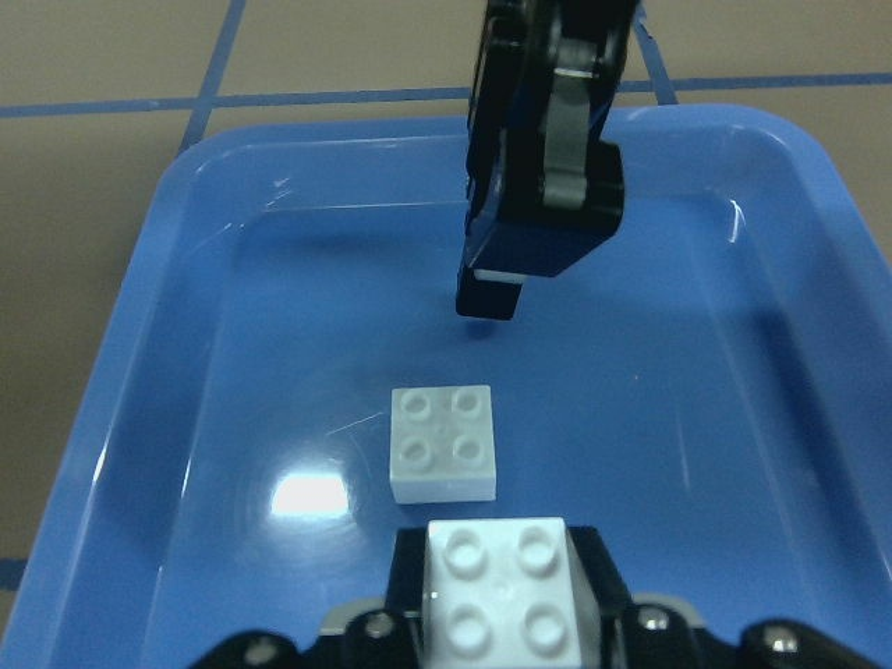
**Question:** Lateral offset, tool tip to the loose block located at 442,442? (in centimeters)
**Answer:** Left 1.4 cm

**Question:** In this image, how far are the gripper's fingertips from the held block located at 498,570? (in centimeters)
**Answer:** 2.3 cm

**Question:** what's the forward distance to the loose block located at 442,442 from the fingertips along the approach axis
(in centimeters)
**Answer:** 4.0 cm

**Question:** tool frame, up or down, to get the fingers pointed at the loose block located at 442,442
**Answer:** Up

